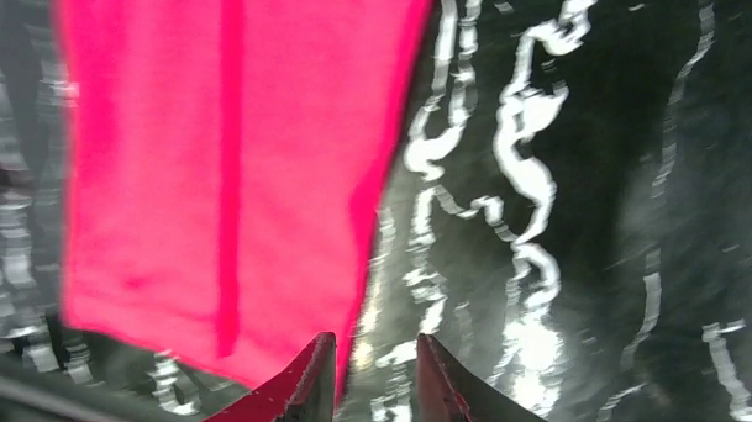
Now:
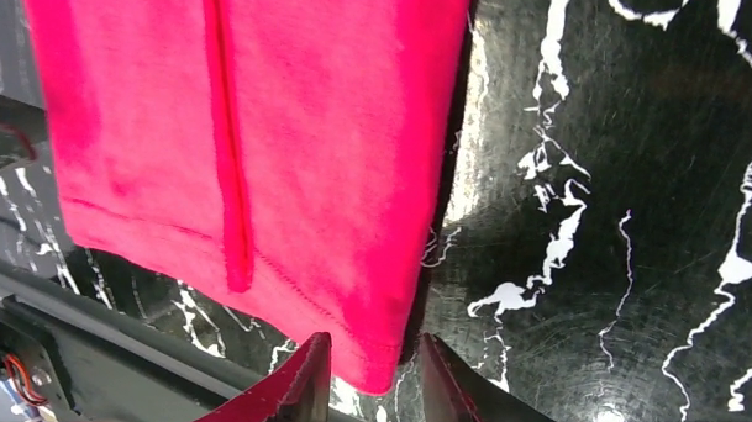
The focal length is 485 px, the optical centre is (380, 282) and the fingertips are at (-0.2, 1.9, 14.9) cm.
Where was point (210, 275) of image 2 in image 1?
[200, 346]
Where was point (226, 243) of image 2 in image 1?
[219, 323]
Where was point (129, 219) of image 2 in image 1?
[136, 307]
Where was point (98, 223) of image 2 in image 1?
[106, 310]
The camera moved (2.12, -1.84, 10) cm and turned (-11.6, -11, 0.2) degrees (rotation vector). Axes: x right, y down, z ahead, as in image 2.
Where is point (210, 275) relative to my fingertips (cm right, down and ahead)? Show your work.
In image 1: (200, 346)
Lens distortion: small
With the camera's turn undone = (200, 346) rotated by (11.6, 11, -0.2) degrees = (301, 247)
Shift in x = 301 - 210 = 91 px
Pixels from centre = 301 - 380 = -79 px
Depth = (focal length * move right - pixels from centre * move ahead) / shift = (485 * 2.12 - (-79) * 10) / 91 = (1028.2 - (-790)) / 91 = 1818.2 / 91 = 20.0 cm
Right of the camera = (x - centre x) * depth / focal length = (210 - 380) * 20.0 / 485 = -7.0 cm
Down from the camera = (y - centre y) * depth / focal length = (275 - 282) * 20.0 / 485 = -0.3 cm
Offset = (right, down, depth) - fingertips = (-7.0, -0.3, 20.0) - (-0.2, 1.9, 14.9) = (-6.8, -2.2, 5.1) cm
Would closing now pinch that exact spot? no
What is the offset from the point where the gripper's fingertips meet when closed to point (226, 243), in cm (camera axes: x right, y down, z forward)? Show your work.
In image 1: (219, 323)
Lens distortion: small
With the camera's turn undone = (219, 323) rotated by (11.6, 11, -0.2) degrees = (317, 225)
Shift in x = 317 - 226 = 91 px
Pixels from centre = 317 - 380 = -63 px
Depth = (focal length * move right - pixels from centre * move ahead) / shift = (485 * 2.12 - (-63) * 10) / 91 = (1028.2 - (-630)) / 91 = 1658.2 / 91 = 18.2 cm
Right of the camera = (x - centre x) * depth / focal length = (226 - 380) * 18.2 / 485 = -5.8 cm
Down from the camera = (y - centre y) * depth / focal length = (243 - 282) * 18.2 / 485 = -1.5 cm
Offset = (right, down, depth) - fingertips = (-5.8, -1.5, 18.2) - (-0.2, 1.9, 14.9) = (-5.6, -3.4, 3.3) cm
Would closing now pinch that exact spot? no
